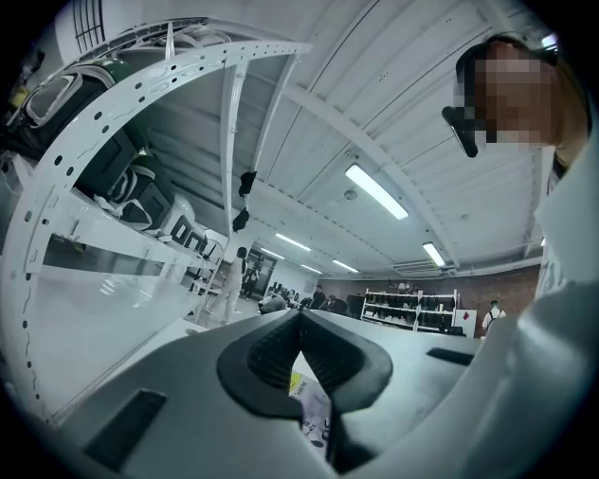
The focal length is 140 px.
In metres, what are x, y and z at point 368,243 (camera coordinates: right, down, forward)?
(1.922, 0.119, 3.783)

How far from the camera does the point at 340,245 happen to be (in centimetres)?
433.2

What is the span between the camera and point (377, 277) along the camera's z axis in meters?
4.715

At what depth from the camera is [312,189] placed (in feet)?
8.622

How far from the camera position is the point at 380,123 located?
120.6 cm

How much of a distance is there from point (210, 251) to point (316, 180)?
2.273 meters

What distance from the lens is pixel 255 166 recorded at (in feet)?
3.425

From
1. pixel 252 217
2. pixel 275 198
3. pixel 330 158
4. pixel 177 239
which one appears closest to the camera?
pixel 177 239

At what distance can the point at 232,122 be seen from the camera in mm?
340

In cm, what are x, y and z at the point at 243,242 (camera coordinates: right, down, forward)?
(-205.0, 12.0, 500.1)

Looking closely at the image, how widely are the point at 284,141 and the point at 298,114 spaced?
1.569ft

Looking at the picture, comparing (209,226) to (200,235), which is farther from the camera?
(209,226)

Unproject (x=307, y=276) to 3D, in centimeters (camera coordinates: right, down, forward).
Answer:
(28.9, 135.0, 504.3)

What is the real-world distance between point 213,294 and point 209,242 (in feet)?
9.308

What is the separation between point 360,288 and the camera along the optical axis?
4943mm

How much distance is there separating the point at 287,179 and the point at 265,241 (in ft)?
9.028

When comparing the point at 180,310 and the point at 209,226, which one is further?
the point at 209,226

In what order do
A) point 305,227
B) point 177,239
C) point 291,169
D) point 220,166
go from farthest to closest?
1. point 305,227
2. point 291,169
3. point 177,239
4. point 220,166

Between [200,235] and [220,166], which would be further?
[200,235]

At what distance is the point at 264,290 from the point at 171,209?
4.565m

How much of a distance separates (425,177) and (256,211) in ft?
13.009

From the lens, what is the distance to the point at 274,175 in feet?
8.452

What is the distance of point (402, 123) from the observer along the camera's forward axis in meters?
1.096
